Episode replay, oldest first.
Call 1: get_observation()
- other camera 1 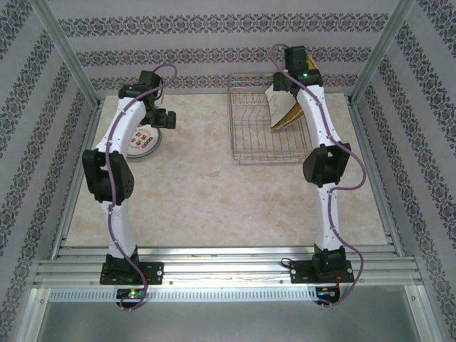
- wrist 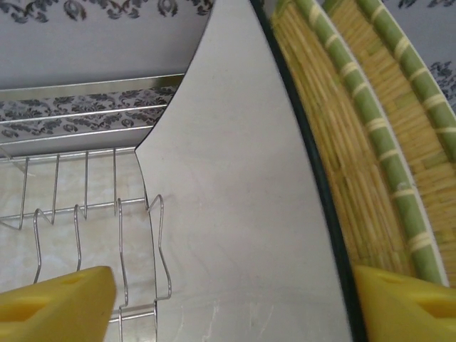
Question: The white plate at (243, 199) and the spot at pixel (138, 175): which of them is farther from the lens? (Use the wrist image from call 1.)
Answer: the spot at pixel (138, 175)

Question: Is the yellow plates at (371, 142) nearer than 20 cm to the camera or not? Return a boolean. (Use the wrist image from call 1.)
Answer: true

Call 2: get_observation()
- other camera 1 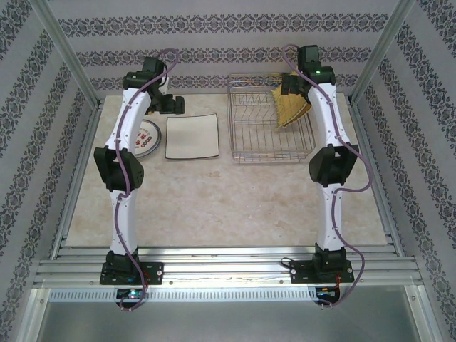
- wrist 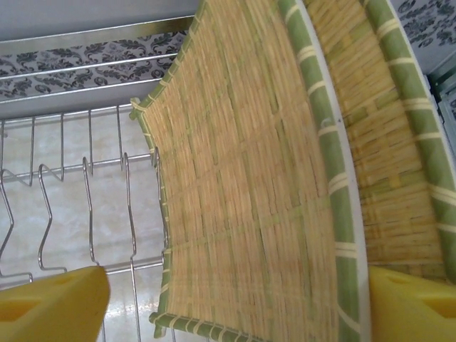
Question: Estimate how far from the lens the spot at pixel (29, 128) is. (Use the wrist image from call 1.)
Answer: 28.2 cm

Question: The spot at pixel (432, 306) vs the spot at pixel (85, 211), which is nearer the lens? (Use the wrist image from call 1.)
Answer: the spot at pixel (432, 306)

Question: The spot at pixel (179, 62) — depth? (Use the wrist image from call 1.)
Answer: 23.4 cm

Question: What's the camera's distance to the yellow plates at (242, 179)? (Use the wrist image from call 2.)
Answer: 15.4 cm

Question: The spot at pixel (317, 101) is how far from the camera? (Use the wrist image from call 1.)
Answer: 14.1 cm

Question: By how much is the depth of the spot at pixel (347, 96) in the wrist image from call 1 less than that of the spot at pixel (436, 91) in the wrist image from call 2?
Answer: 24.0 cm

